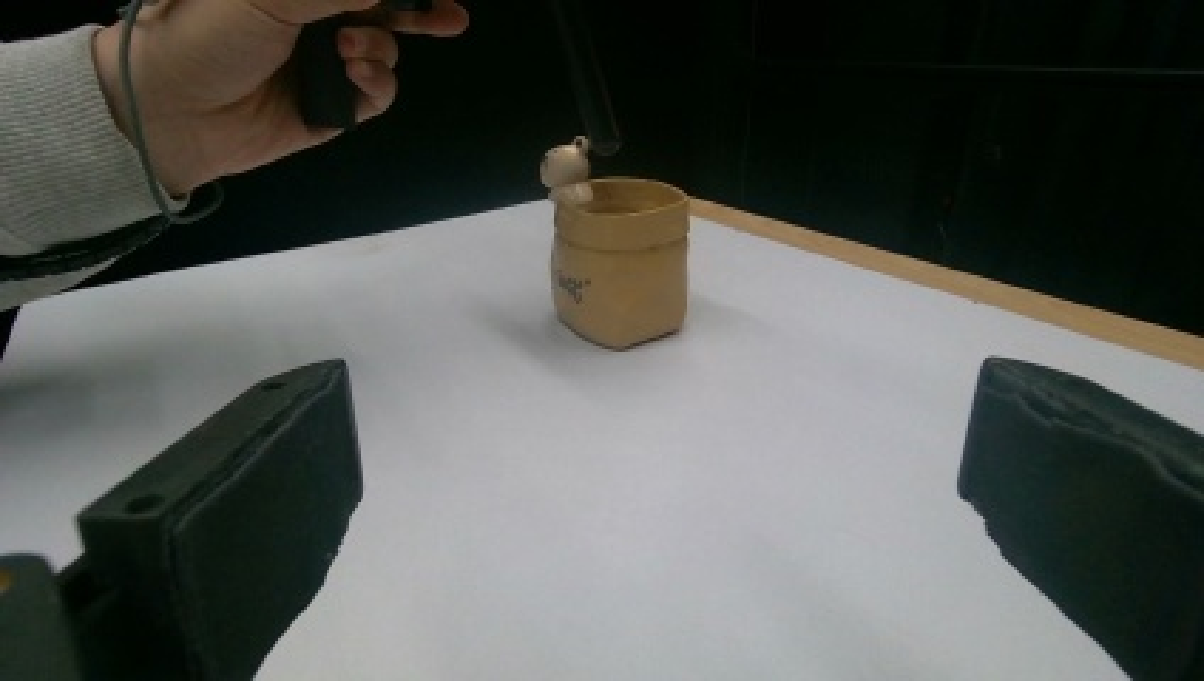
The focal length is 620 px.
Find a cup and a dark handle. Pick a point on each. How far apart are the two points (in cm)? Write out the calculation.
Cup: pixel (620, 245), depth ≈ 31.4 cm
Dark handle: pixel (325, 83), depth ≈ 28.6 cm
Gap across the image ≈ 15.6 cm
Depth gap = 31.4 - 28.6 = 2.8 cm
Total distance = sqrt(gap across the image^2 + depth gap^2) = sqrt(15.6^2 + 2.8^2) = 15.8 cm
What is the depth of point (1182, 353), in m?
0.347
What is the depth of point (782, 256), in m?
0.469
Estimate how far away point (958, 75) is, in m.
1.091
